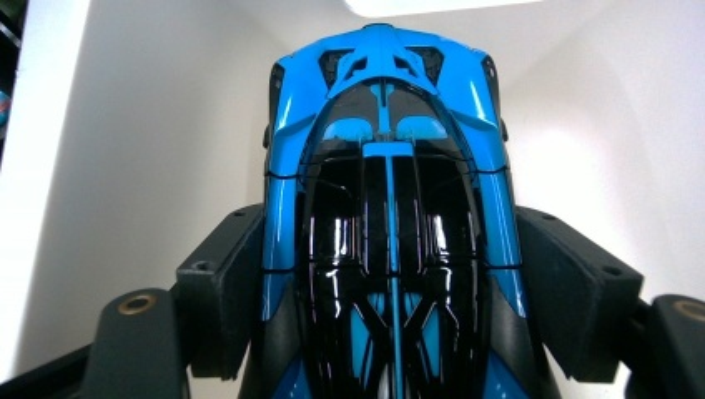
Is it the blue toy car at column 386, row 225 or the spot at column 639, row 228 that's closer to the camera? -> the blue toy car at column 386, row 225
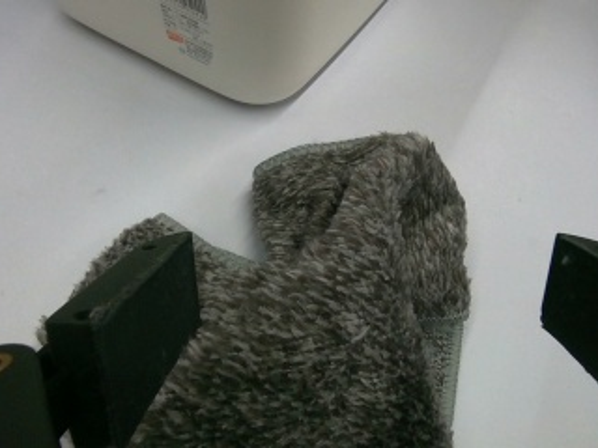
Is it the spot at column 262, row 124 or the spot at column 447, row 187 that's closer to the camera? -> the spot at column 447, row 187
